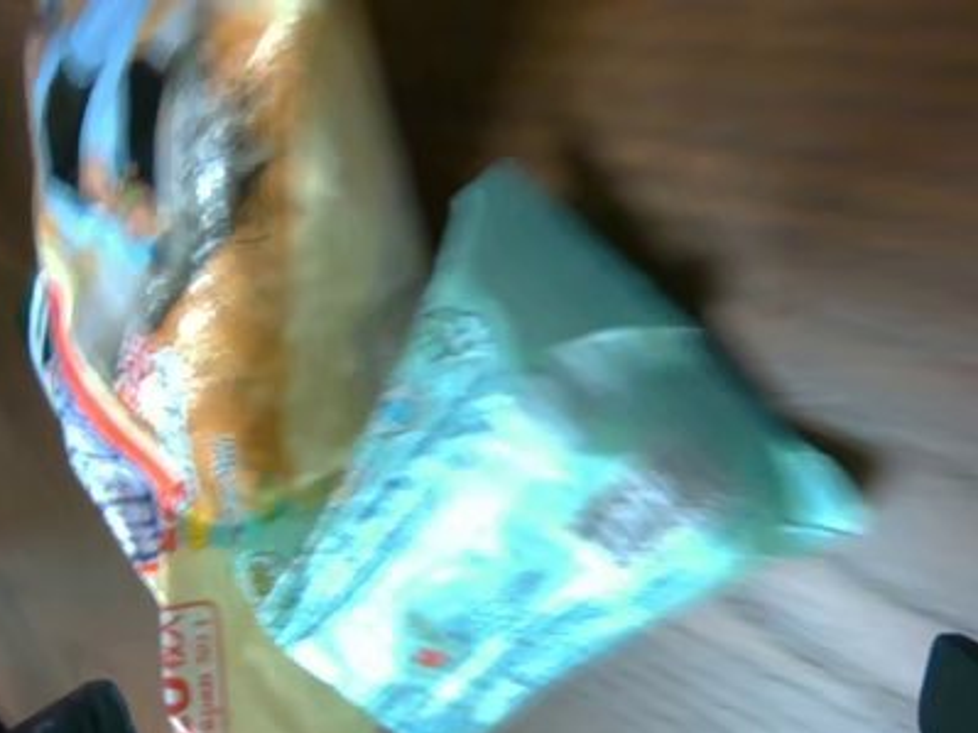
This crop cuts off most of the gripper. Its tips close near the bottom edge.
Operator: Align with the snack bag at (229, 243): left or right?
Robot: Left.
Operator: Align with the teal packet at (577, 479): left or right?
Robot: Right.
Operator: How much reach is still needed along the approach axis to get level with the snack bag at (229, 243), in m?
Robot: 0.043 meters.
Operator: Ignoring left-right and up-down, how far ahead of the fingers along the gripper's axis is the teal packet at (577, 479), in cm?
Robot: 3.9 centimeters.
